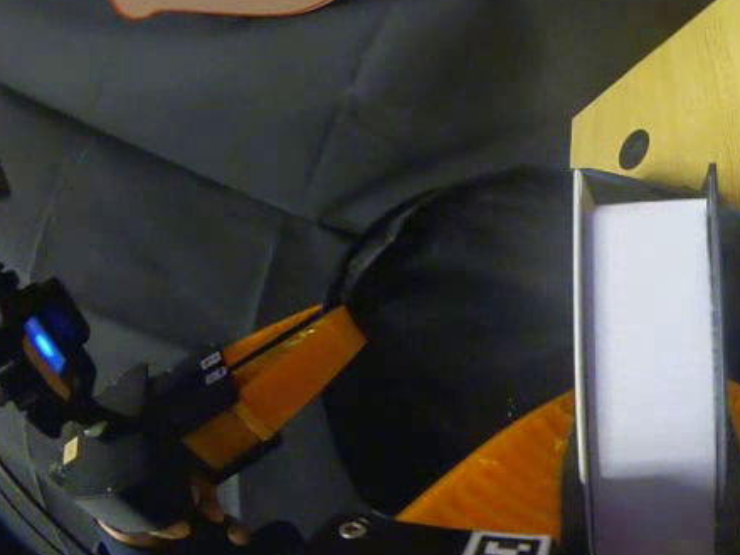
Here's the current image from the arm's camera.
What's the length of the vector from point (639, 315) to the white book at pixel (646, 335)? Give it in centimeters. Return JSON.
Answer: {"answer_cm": 0.6}
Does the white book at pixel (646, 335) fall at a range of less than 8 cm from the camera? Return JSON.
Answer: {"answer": false}
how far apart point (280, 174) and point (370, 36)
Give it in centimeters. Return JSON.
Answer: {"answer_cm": 38.0}
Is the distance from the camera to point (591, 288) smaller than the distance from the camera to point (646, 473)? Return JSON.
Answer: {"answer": false}
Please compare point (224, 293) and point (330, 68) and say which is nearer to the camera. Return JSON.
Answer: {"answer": "point (330, 68)"}
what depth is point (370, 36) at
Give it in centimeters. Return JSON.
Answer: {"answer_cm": 57.9}
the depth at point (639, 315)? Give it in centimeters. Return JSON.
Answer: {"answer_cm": 12.2}
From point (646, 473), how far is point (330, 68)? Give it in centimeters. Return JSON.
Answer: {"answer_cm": 64.6}
